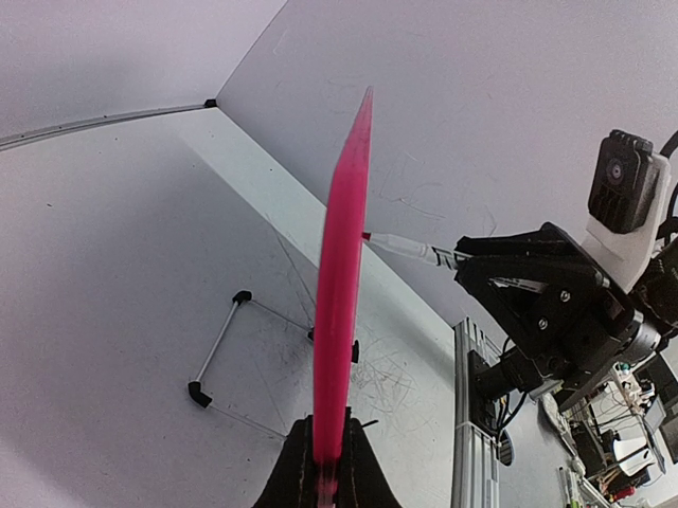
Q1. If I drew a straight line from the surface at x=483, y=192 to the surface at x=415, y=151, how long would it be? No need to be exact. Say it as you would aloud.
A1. fifteen centimetres

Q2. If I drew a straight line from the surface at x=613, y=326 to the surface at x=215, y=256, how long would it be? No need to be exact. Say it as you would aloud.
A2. forty centimetres

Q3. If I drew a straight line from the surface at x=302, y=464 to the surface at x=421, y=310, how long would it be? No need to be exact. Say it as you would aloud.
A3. sixty-six centimetres

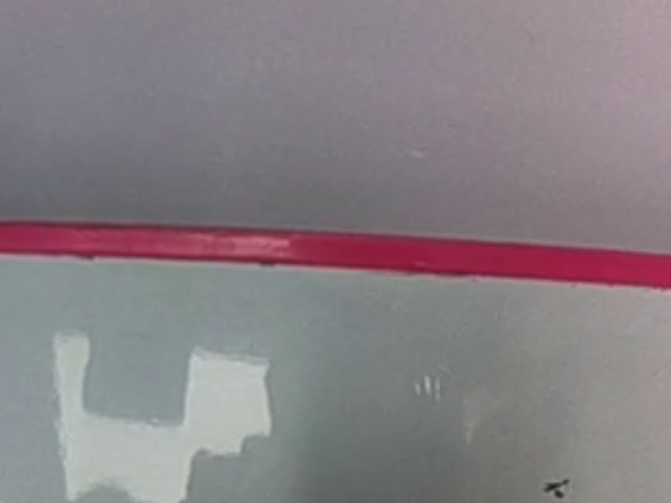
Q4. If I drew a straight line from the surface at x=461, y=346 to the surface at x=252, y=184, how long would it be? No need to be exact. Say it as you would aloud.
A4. forty-four centimetres

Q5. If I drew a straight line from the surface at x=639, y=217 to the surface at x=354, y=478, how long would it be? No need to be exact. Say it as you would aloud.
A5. forty-two centimetres

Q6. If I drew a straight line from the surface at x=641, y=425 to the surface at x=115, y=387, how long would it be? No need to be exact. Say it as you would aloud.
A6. nine centimetres

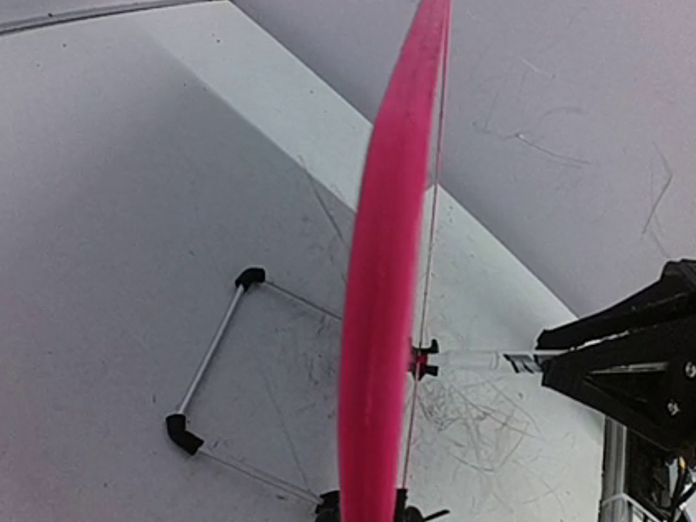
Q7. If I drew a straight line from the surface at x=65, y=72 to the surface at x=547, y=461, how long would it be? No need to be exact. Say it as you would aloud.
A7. fifty-six centimetres

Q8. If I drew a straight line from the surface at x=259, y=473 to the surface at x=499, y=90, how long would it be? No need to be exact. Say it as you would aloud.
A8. fifty-three centimetres

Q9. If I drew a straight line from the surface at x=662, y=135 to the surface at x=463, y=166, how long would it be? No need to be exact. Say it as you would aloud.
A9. twenty-six centimetres

